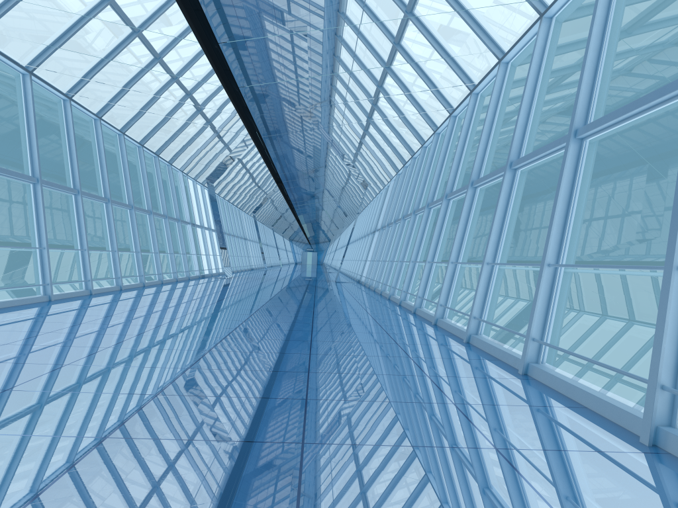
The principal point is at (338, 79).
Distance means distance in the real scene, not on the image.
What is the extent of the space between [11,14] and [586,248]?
29.8 m

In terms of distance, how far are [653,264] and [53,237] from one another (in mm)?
34210

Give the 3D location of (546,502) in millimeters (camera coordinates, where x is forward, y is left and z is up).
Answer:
(2282, -845, -1723)

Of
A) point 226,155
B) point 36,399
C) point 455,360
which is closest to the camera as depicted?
point 36,399

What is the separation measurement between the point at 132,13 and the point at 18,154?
32.1m

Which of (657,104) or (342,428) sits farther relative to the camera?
(657,104)

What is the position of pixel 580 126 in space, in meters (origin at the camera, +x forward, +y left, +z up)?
(5.72, -2.46, -0.48)

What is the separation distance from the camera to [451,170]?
454 inches

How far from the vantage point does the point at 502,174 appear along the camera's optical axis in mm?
8113

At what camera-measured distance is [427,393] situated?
411 centimetres

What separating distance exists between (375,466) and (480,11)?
609 cm

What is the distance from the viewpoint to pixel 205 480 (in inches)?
93.6

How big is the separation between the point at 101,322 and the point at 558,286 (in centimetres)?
5897

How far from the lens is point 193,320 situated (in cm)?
820

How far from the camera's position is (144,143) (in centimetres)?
1866

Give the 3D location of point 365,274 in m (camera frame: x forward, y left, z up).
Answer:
(24.14, -1.13, -8.42)

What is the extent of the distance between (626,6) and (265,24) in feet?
141

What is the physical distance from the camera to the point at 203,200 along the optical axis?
25332mm

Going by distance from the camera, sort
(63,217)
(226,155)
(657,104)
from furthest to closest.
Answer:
(63,217)
(226,155)
(657,104)

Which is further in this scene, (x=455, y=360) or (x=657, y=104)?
(x=455, y=360)

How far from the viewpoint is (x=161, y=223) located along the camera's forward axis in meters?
33.7

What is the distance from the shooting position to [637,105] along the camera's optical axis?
4580mm

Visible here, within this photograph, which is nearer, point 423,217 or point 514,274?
point 423,217
